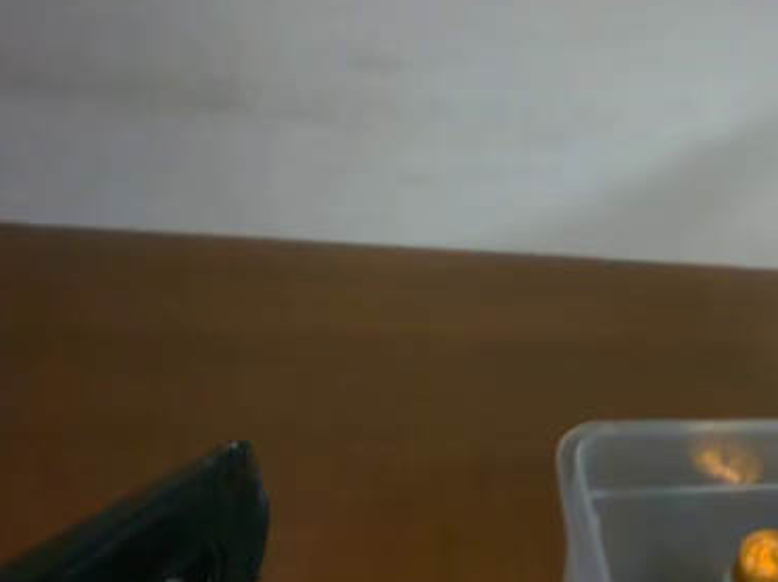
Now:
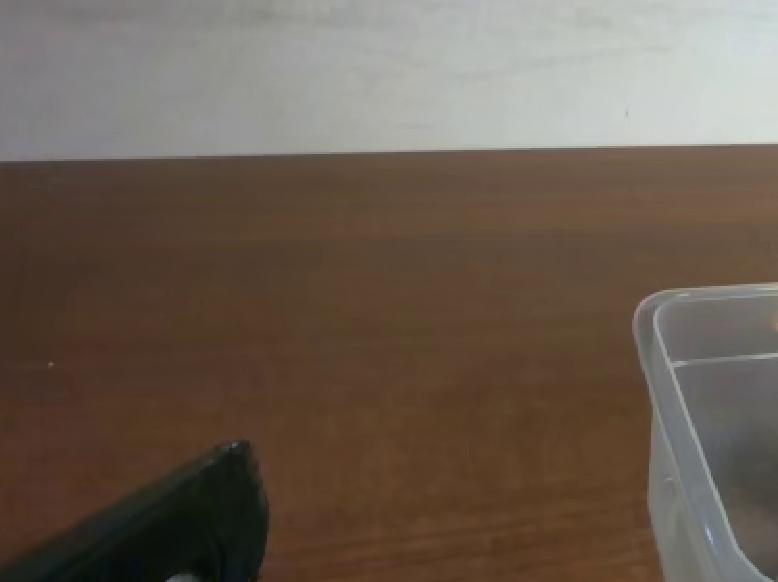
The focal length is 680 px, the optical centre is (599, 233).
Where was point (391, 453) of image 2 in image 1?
[295, 569]
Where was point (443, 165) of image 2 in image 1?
[379, 261]
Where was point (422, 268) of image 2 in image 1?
[348, 368]
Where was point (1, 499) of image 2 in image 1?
out of view
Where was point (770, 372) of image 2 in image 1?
[683, 506]
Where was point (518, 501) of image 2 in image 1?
out of view
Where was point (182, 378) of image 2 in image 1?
[77, 474]
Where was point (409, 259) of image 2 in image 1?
[336, 358]
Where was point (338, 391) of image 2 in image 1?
hidden
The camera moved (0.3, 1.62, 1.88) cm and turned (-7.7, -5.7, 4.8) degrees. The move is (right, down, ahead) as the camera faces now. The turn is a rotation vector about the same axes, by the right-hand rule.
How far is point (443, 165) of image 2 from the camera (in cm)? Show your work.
Match in image 1: (379, 261)
Lens distortion: small
Corrected for the turn = (379, 261) rotated by (7.7, 5.7, -4.8) degrees = (451, 185)
Parallax in y = 185 - 165 = 20 px
Pixels from centre = 185 - 233 = -48 px
Depth = (focal length × move down - pixels from centre × move ahead) / parallax = (680 × 1.62 - (-48) × 1.88) / 20 = (1101.6 - (-90.24)) / 20 = 1191.84 / 20 = 59.6 cm
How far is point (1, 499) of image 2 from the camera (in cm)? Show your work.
Match in image 1: out of view, so can't triangulate
Depth ≈ 27.9 cm
